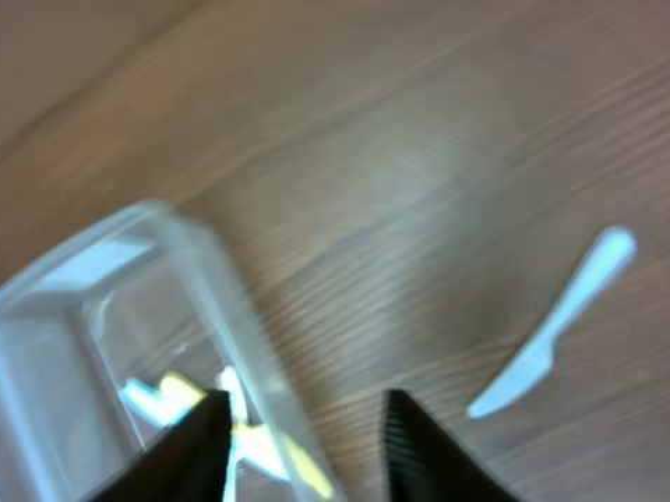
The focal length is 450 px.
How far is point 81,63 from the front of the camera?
0.431 metres

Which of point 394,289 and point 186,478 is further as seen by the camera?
point 394,289

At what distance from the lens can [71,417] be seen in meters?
0.427

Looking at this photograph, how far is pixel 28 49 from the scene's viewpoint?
1.460 ft

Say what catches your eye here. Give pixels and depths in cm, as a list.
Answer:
- light blue plastic knife (549, 328): 35.0 cm

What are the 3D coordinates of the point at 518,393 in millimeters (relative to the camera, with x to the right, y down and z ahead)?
(138, 108, 353)

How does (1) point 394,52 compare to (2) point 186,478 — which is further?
(1) point 394,52

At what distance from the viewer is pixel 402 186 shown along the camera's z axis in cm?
37.2

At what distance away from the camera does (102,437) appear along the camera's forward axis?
1.380ft

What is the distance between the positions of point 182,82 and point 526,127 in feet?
0.984

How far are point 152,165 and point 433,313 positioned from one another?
28.6 centimetres

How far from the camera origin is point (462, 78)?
36.4 cm

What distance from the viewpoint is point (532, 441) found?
0.351 meters

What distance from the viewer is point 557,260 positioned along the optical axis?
1.147 feet

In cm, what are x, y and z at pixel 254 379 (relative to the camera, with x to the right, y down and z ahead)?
(-6.9, 11.0, 38.3)

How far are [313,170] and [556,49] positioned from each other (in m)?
0.206

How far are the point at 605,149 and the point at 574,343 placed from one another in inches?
5.67

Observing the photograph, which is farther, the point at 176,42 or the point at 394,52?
the point at 176,42
